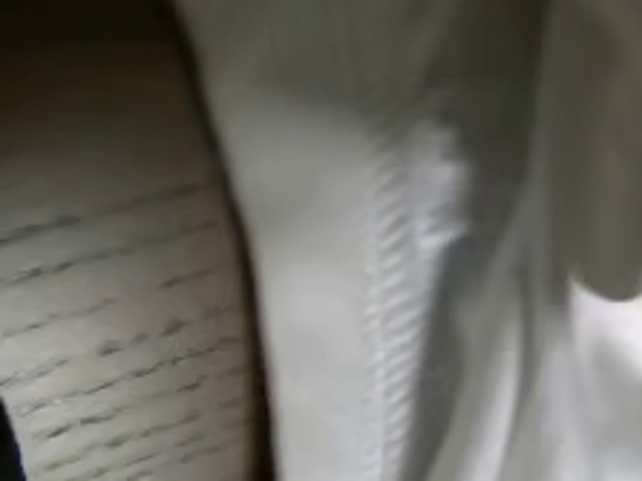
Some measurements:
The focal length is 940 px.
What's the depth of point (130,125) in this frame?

3.5 inches.

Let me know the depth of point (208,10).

3.4 inches.

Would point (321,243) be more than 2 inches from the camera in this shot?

Yes.

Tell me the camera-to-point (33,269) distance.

3.6 inches.

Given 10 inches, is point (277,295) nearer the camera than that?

Yes.

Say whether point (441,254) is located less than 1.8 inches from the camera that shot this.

No.

